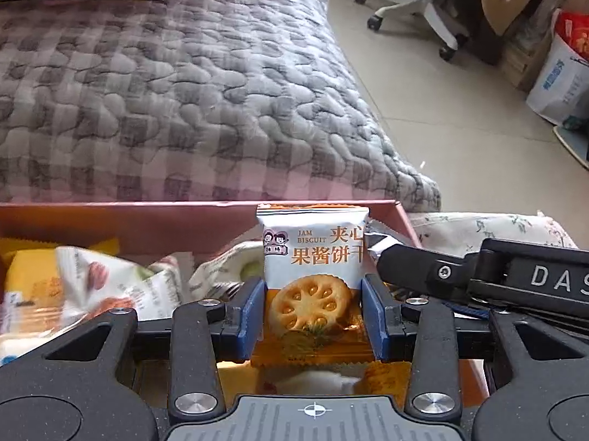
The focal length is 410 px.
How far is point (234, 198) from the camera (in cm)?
25.3
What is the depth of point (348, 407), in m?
0.06
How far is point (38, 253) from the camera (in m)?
0.17
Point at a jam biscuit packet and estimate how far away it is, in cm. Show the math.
Location: (313, 273)
Edges: (310, 206), (312, 364)
Span in the image = √((312 - 310)² + (364 - 206)²) = 158 px
Actual span ≈ 6.3 cm
Depth = focal length × actual span / span in the image = 410 × 6.3 / 158 = 16.3 cm
